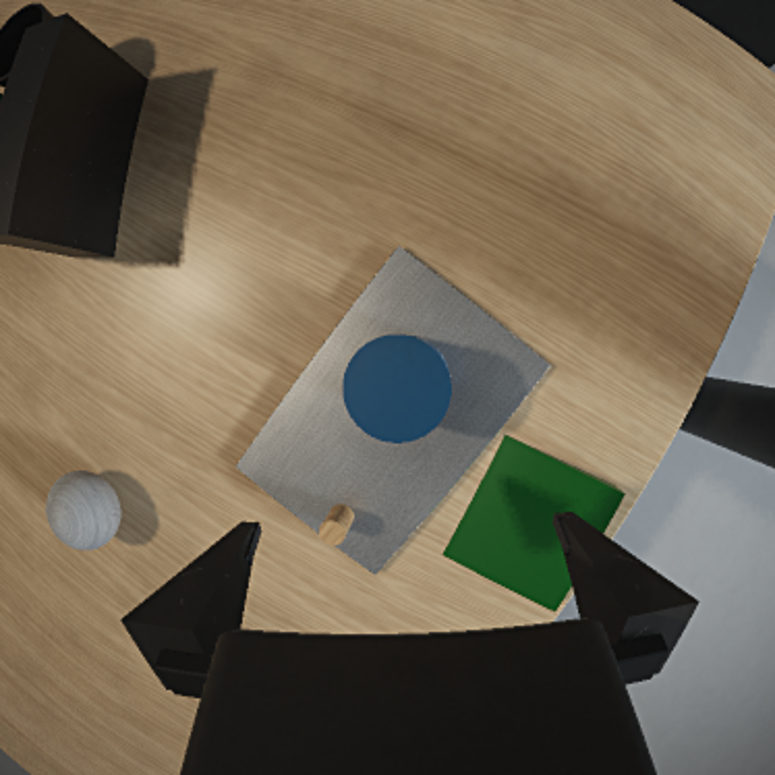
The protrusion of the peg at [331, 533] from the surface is 0.029 metres.
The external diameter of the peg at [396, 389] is 0.048 metres.
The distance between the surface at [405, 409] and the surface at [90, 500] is 0.224 metres.
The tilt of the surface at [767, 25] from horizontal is 90°.
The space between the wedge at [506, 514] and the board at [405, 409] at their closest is 0.006 metres.
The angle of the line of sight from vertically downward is 8°.
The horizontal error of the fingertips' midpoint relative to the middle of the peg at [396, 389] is 0.036 metres.
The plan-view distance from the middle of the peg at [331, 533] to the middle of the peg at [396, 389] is 0.094 metres.
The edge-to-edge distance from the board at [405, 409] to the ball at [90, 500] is 0.097 metres.
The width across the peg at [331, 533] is 0.015 metres.
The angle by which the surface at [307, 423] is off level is 0°.
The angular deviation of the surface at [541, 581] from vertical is 76°.
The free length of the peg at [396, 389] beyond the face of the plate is 0.067 metres.
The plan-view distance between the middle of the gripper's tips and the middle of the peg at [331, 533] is 0.070 metres.
